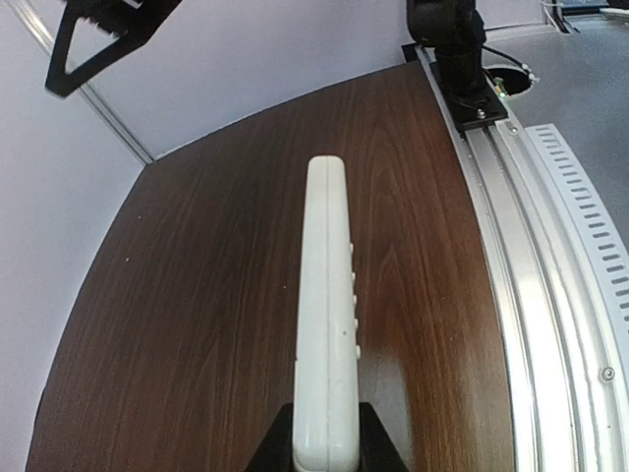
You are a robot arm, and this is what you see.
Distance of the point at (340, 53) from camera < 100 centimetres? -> Yes
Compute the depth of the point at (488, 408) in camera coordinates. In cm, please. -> Estimated at 19.2 centimetres.
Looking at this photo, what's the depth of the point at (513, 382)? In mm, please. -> Maybe 194 millimetres.
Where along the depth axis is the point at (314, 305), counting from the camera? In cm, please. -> It's roughly 9.3 centimetres from the lens.
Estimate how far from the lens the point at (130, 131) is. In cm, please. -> 74.1 centimetres or so.
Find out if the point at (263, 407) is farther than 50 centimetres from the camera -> No
